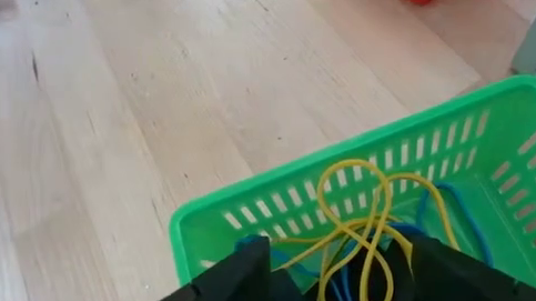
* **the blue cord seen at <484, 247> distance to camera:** 6.5 inches
